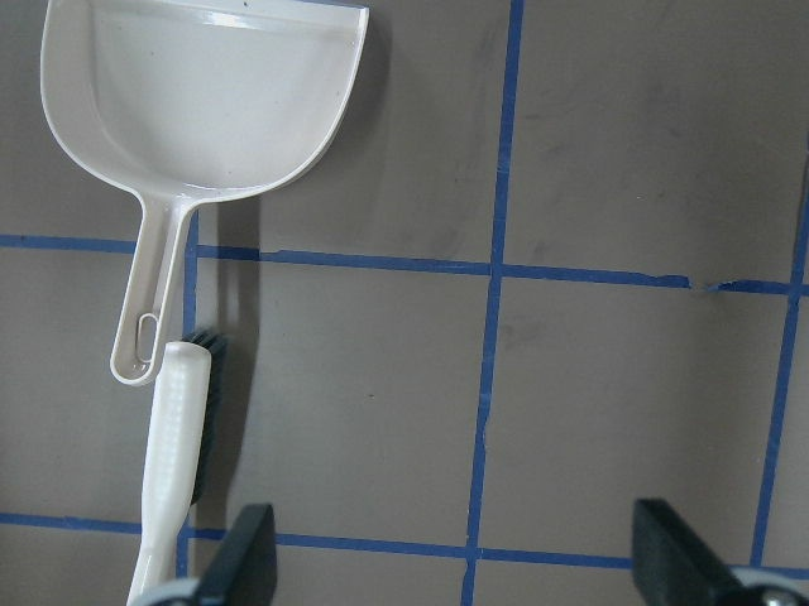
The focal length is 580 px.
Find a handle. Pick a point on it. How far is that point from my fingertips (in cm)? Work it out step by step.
Where the fingertips would meet: at (451, 518), depth ≈ 16.0 cm
Handle: at (135, 360), depth ≈ 41.5 cm
Ahead = object depth - fingertip depth = 41.5 - 16.0 = 25.5 cm
Right of the fingertips ≈ -20.7 cm
Down from the fingertips ≈ -1.6 cm
Total distance = √(ahead² + right² + down²) = √(25.5² + (-20.7)² + (-1.6)²) = 32.9 cm
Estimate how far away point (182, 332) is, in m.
0.48
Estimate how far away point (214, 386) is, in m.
0.47
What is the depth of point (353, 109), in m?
0.45
